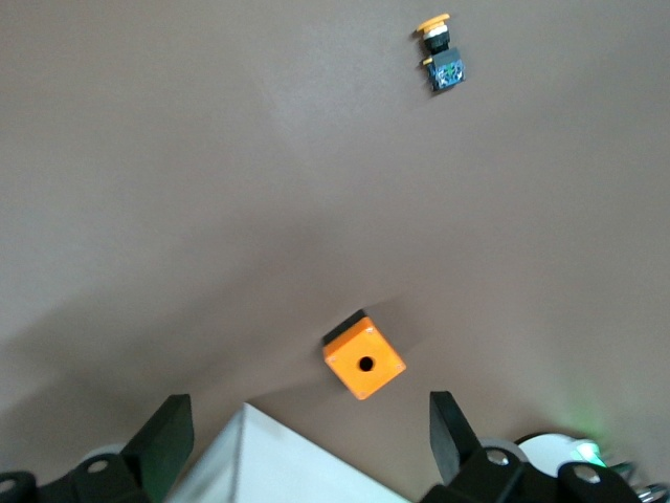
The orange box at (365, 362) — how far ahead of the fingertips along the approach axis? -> 343 millimeters
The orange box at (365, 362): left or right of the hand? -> right
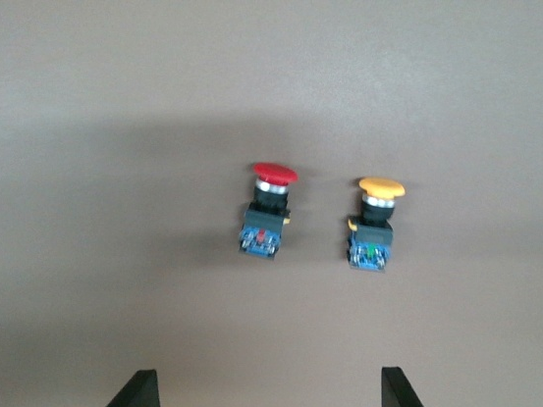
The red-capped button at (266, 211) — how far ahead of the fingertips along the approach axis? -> 168 millimeters
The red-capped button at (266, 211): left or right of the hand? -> left
